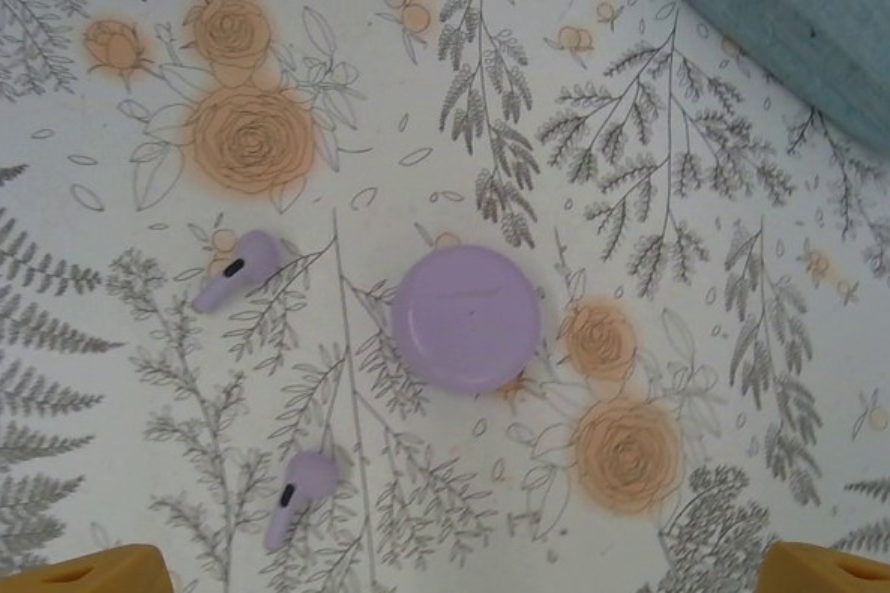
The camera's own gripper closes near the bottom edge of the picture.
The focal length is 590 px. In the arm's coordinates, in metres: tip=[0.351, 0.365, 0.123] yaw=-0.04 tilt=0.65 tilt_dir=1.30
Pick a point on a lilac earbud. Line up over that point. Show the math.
Lilac earbud: at (257, 261)
Going straight down, the gripper lands at: (409, 515)
Gap right in the picture: about -0.050 m
Gap up in the picture: about 0.082 m
Picture right, in the arm's axes = (cos(yaw), sin(yaw)) = (cos(-0.04), sin(-0.04)) = (0.999, -0.040)
Picture up, in the arm's axes = (-sin(yaw), cos(yaw)) = (0.040, 0.999)
Move = gap right * picture right + gap up * picture up = -0.050 * (0.999, -0.040) + 0.082 * (0.040, 0.999) = (-0.047, 0.084) m
Goal = tip + move = (0.351, 0.365) + (-0.047, 0.084) = (0.304, 0.449) m
Length of the move = sqrt((-0.047)^2 + 0.084^2) = 0.096 m
Lined up before the move (within 0.02 m)? 0.096 >= 0.02, so no
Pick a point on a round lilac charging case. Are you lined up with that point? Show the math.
Round lilac charging case: at (464, 304)
Going straight down, the gripper lands at: (409, 515)
Gap right in the picture: about 0.015 m
Gap up in the picture: about 0.068 m
Picture right, in the arm's axes = (cos(yaw), sin(yaw)) = (cos(-0.04), sin(-0.04)) = (0.999, -0.040)
Picture up, in the arm's axes = (-sin(yaw), cos(yaw)) = (0.040, 0.999)
Move = gap right * picture right + gap up * picture up = 0.015 * (0.999, -0.040) + 0.068 * (0.040, 0.999) = (0.018, 0.067) m
Goal = tip + move = (0.351, 0.365) + (0.018, 0.067) = (0.369, 0.432) m
Length of the move = sqrt(0.018^2 + 0.067^2) = 0.069 m
Lined up (within 0.02 m)? 0.069 >= 0.02, so no
